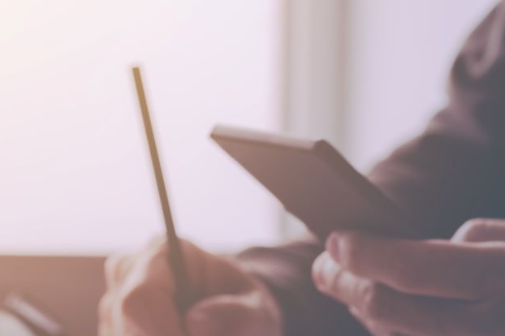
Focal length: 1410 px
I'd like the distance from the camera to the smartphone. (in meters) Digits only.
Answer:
0.611
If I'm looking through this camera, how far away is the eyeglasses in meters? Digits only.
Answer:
0.979
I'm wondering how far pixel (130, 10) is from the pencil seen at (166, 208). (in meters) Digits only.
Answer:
0.458
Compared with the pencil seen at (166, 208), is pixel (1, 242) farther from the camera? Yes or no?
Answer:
Yes.
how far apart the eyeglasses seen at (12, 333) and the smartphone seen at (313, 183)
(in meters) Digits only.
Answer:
0.407
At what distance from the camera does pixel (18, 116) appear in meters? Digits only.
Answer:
1.123
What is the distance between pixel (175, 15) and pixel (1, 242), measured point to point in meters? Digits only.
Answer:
0.247
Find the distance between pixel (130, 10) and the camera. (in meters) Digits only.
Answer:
1.146
